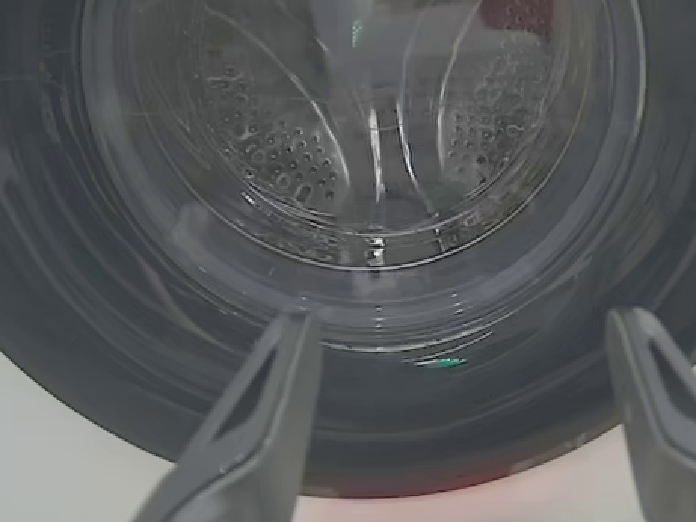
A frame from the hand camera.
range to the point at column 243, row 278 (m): 0.431
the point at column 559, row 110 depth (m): 0.392
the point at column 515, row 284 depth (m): 0.417
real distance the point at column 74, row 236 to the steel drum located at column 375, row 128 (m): 0.164
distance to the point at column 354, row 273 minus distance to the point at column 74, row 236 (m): 0.065
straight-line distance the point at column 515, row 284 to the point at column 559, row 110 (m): 0.102
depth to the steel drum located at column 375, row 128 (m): 0.415
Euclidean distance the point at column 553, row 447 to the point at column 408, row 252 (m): 0.138
